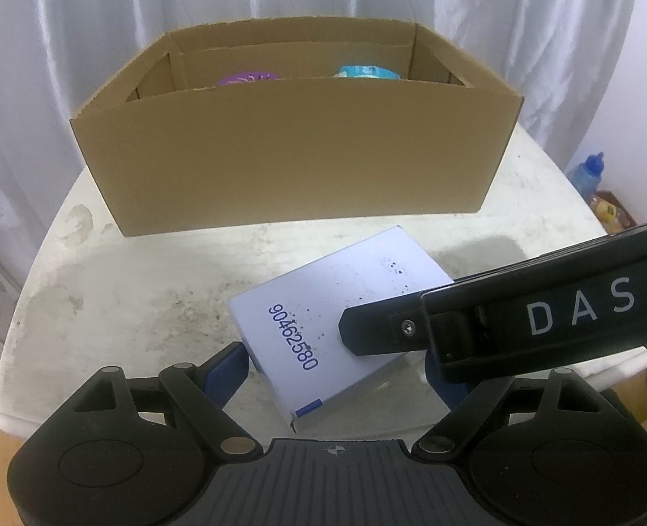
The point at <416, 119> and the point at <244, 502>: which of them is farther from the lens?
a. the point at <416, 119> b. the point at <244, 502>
a. the point at <416, 119>
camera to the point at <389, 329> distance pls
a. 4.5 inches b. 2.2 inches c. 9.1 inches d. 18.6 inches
a. 4.5 inches
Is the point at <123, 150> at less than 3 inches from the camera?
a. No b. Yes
a. No
